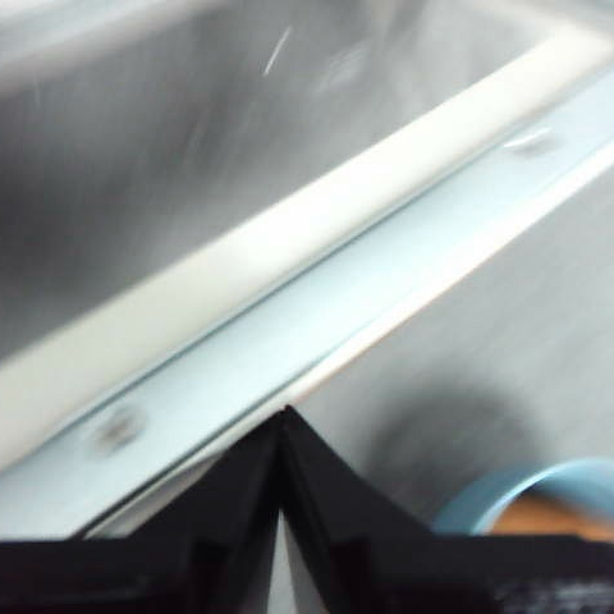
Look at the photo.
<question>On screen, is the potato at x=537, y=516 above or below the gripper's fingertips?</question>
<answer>Below</answer>
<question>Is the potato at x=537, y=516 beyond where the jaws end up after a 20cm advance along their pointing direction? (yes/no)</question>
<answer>No</answer>
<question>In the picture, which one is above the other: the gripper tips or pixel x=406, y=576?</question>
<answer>The gripper tips</answer>
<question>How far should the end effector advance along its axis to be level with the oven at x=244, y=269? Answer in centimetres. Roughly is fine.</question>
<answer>3cm</answer>
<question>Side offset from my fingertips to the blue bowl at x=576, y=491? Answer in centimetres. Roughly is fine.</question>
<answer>13cm to the right</answer>
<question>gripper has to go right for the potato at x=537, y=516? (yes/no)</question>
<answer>Yes</answer>
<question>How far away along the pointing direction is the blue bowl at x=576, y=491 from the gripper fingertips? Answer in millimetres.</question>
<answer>107mm</answer>
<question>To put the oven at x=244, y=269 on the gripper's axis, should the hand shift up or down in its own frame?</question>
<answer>Up</answer>
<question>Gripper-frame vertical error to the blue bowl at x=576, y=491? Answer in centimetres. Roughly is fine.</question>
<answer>9cm down</answer>
